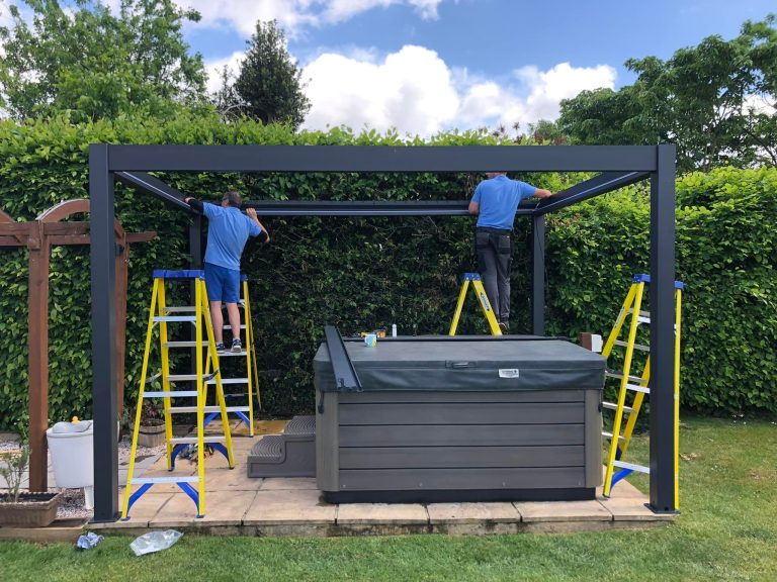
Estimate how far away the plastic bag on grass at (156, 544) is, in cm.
266.6
